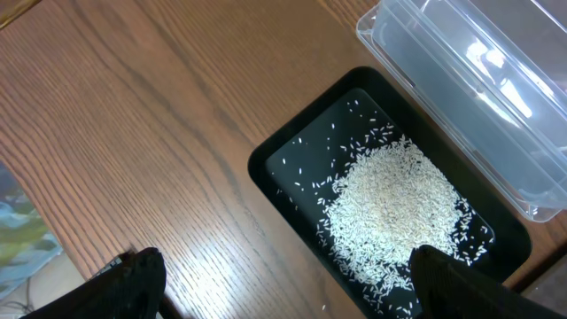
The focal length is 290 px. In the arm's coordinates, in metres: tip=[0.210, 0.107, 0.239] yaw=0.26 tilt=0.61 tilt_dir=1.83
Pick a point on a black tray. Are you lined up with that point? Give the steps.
Black tray: at (292, 159)
Spot straight below the gripper: (284, 220)
Error right in the image ≈ 0.010 m
Error up in the image ≈ 0.072 m
Image right, in the arm's axes = (cos(yaw), sin(yaw)) = (cos(0.26), sin(0.26)) = (0.966, 0.257)
Image up, in the arm's axes = (-sin(yaw), cos(yaw)) = (-0.257, 0.966)
Move = error right * image right + error up * image up = 0.010 * (0.966, 0.257) + 0.072 * (-0.257, 0.966) = (-0.009, 0.072) m
Target = tip + move = (0.210, 0.107) + (-0.009, 0.072) = (0.201, 0.179) m
Length of the move = sqrt((-0.009)^2 + 0.072^2) = 0.073 m
Lined up (within 0.02 m)? 0.073 >= 0.02, so no
